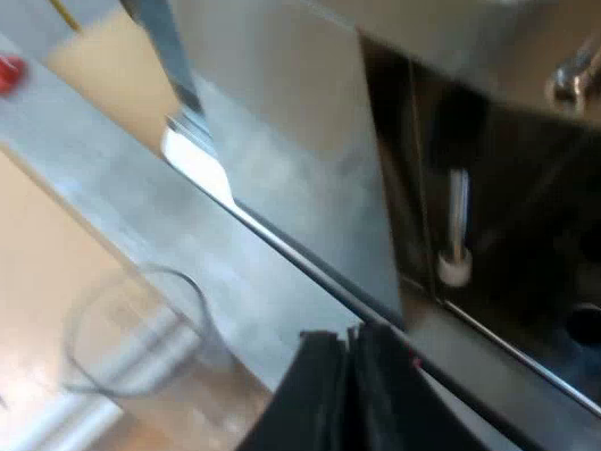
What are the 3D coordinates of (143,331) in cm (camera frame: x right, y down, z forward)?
(-6.4, 4.3, 28.6)

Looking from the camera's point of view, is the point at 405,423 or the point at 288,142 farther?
the point at 288,142

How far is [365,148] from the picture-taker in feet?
0.709

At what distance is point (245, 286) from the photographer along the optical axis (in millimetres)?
325

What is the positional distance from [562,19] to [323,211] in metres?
0.160

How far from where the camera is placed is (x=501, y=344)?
0.286 m

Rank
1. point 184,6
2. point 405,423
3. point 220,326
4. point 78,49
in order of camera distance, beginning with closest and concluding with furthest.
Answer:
1. point 405,423
2. point 184,6
3. point 220,326
4. point 78,49

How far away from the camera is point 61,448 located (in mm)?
319

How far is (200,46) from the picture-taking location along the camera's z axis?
263 millimetres

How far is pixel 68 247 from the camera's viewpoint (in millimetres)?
415

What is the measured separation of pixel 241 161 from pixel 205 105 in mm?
30

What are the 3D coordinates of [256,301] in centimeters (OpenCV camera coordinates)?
(-2.1, 3.5, 32.0)

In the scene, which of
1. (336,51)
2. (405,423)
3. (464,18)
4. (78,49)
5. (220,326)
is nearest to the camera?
(405,423)

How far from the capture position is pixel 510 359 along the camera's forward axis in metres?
0.283

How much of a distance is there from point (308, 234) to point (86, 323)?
0.102 m

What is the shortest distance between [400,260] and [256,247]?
87mm

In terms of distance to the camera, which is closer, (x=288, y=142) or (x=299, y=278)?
(x=288, y=142)

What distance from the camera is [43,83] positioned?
42.6cm

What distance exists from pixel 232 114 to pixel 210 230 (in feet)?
0.265

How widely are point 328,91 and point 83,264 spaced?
0.247 metres

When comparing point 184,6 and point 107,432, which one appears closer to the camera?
point 184,6

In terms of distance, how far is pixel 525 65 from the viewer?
0.144 metres

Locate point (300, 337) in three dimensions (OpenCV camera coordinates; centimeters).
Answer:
(0.0, 4.9, 29.9)
